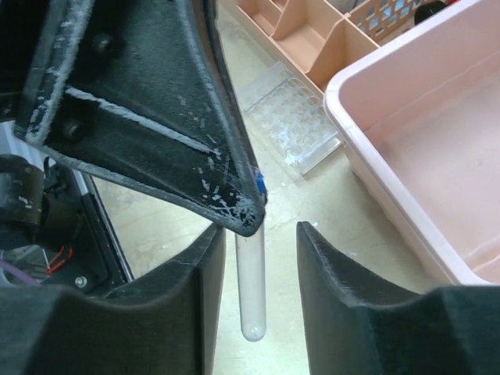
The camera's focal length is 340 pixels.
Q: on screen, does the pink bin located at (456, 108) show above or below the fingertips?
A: Above
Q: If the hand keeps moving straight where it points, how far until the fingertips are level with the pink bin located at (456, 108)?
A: About 25 centimeters
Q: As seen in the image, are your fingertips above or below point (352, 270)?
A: Above
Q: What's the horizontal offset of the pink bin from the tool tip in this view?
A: Right: 23 centimeters
